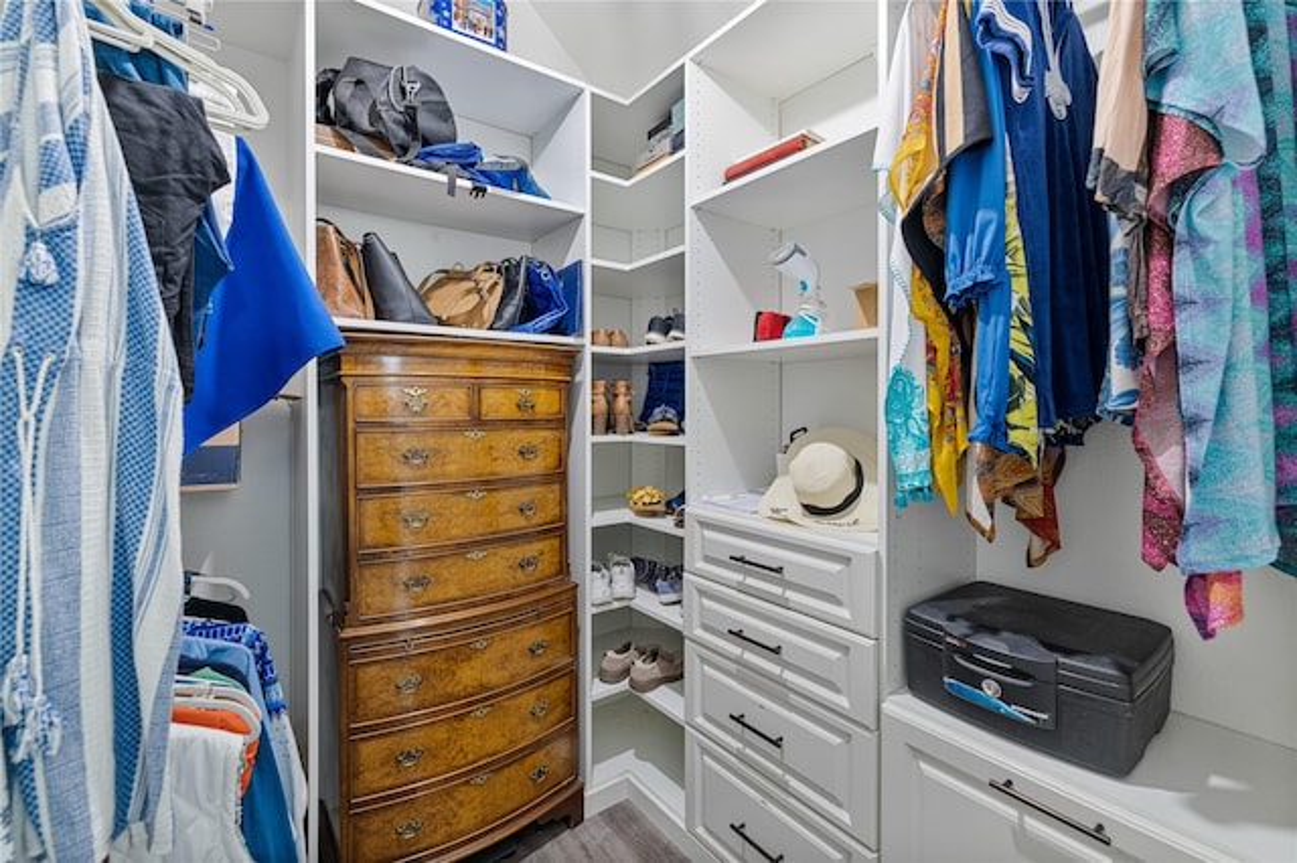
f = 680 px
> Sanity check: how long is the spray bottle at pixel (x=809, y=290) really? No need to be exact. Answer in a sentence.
It's 0.2 m long.
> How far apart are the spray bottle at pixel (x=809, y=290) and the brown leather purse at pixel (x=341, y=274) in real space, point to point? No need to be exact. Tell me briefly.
About 1.1 m apart.
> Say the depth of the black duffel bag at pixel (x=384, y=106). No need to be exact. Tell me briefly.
1.7 m, roughly.
